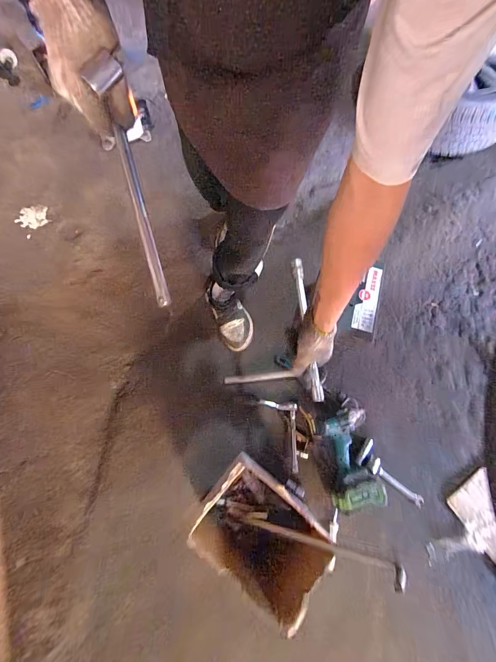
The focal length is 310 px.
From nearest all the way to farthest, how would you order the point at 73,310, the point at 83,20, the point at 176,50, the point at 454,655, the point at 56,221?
the point at 83,20 → the point at 176,50 → the point at 454,655 → the point at 73,310 → the point at 56,221

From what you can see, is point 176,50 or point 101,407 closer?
point 176,50

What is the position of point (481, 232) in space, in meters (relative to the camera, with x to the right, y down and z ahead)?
(0.990, -0.416, 1.294)

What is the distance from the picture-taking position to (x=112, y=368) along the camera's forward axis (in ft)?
3.649

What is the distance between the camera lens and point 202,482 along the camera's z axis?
918 mm

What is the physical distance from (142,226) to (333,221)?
0.769 ft

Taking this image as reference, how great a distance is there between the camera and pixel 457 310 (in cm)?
113.9

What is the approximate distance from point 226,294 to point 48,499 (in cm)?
84.4

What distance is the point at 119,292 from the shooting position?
4.059 feet

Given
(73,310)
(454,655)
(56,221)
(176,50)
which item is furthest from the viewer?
(56,221)

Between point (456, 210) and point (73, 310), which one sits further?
point (456, 210)

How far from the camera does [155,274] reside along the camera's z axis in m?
0.358

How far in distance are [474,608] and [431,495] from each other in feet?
0.960

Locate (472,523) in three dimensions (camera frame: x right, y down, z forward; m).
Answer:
(0.651, 0.557, 0.885)

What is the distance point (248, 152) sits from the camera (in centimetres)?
53.7

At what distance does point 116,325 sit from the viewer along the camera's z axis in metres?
1.194

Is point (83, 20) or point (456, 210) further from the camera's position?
point (456, 210)

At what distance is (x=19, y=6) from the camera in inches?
56.01

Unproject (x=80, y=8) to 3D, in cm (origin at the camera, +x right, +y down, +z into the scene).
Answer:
(-16.9, -32.6, 30.9)

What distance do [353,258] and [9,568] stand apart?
1.200m

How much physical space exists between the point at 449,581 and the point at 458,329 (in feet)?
2.563

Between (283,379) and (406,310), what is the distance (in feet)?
1.832

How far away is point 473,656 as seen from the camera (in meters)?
0.799
